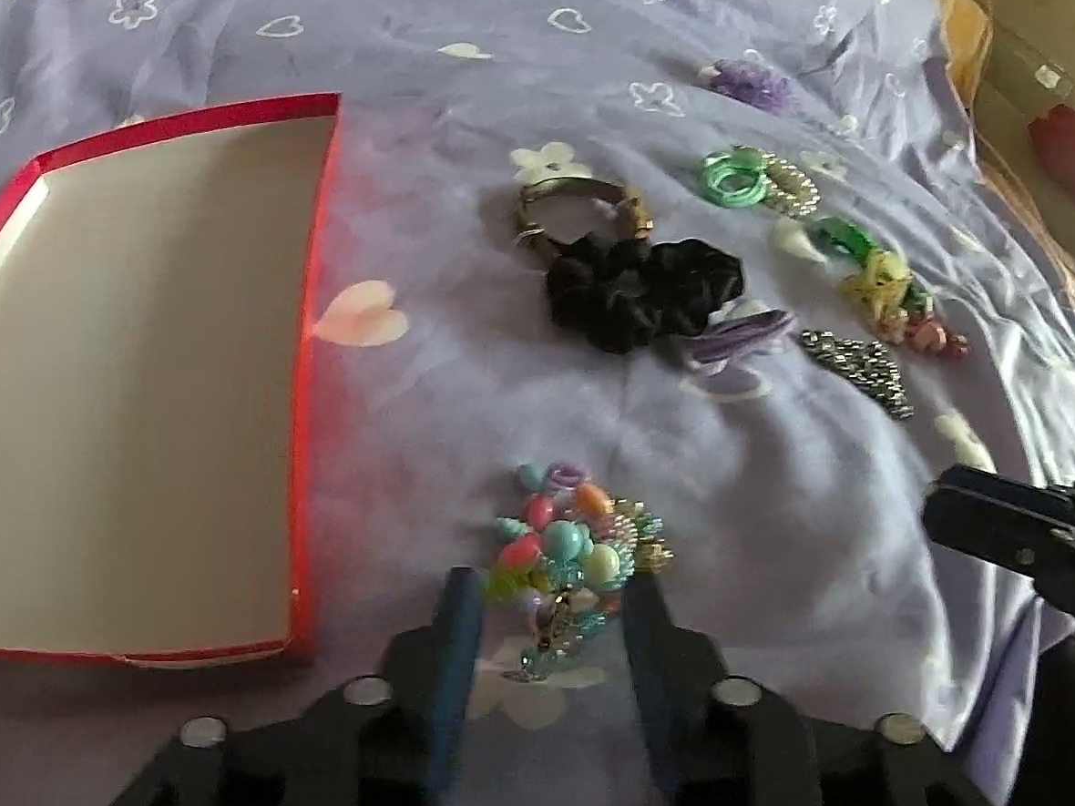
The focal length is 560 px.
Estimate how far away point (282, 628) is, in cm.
13.7
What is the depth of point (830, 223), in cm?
29.4
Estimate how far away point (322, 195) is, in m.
0.195
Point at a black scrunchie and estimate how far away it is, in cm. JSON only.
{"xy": [629, 295], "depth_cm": 20.5}
